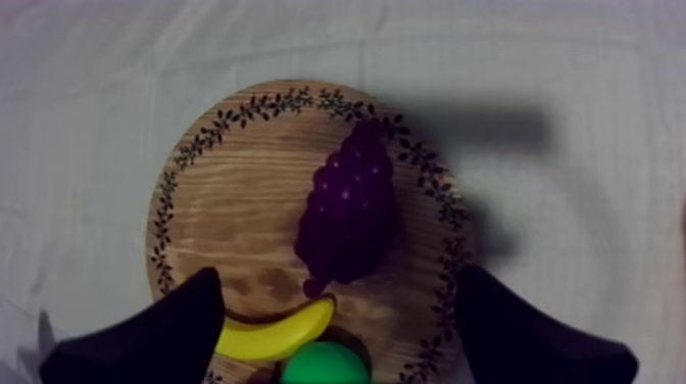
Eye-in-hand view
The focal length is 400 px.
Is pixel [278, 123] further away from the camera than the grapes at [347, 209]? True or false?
true
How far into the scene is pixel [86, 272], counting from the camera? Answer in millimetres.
The camera is 394 mm from pixel [86, 272].
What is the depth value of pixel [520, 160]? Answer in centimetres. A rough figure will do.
Looks like 28 cm.
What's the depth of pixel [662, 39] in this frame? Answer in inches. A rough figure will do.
Looks like 10 in.
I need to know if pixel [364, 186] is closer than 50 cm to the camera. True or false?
true
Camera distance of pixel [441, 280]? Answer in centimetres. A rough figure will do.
About 28 cm from the camera.
